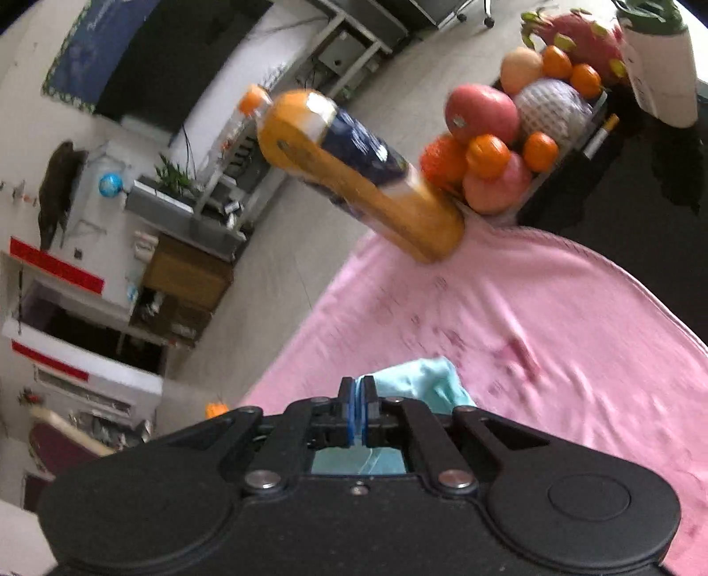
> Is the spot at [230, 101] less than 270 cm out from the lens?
Yes
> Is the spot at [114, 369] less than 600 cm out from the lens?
Yes
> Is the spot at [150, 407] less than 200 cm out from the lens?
No
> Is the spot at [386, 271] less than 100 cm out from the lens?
Yes
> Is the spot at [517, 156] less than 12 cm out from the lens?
No
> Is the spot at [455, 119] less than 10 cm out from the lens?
No
